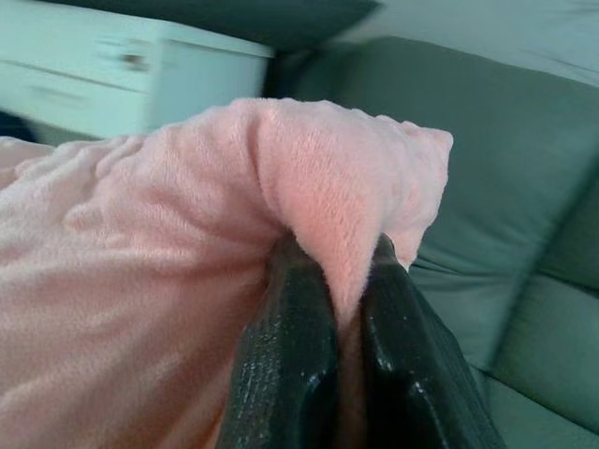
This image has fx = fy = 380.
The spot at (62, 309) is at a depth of 3.4 in.
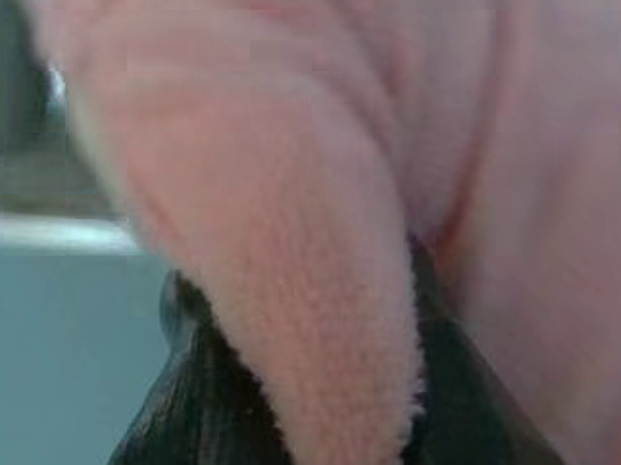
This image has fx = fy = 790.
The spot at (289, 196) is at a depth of 2.5 in.
